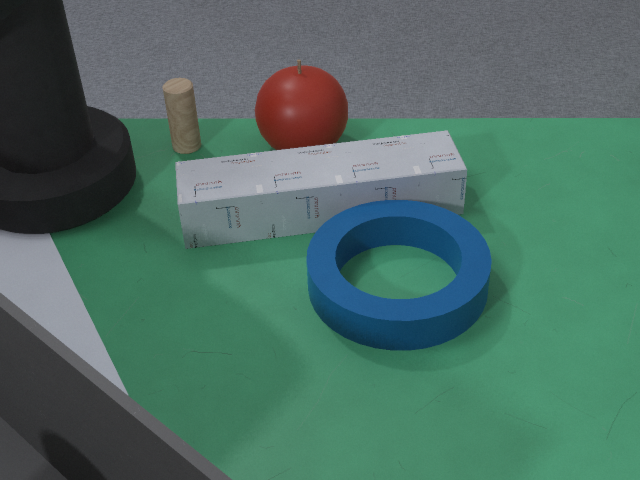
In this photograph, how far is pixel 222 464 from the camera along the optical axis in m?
0.453

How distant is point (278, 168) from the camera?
0.584 meters

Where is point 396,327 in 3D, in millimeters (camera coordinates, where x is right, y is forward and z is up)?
(43, 497, -49)

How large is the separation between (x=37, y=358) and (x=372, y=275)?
241 millimetres

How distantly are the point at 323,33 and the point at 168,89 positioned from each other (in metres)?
1.786

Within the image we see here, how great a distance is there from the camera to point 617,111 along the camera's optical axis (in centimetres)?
202.4

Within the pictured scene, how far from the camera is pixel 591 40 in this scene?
7.498 ft

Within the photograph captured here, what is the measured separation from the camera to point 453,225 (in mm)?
556

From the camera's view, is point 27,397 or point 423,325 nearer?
point 27,397

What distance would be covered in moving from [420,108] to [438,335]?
1605mm

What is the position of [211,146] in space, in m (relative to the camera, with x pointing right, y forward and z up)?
(-0.082, 0.675, 0.071)

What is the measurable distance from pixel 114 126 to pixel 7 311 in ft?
0.945

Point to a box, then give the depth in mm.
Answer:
(312,186), 568 mm

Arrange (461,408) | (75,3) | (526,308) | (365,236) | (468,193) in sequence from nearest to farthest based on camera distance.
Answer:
(461,408)
(526,308)
(365,236)
(468,193)
(75,3)

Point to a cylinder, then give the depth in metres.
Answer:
(182, 115), 0.646 metres

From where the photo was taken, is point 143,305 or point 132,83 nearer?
point 143,305

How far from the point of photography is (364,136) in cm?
67.9

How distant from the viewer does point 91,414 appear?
0.360 m

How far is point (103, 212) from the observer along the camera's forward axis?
60.7 cm
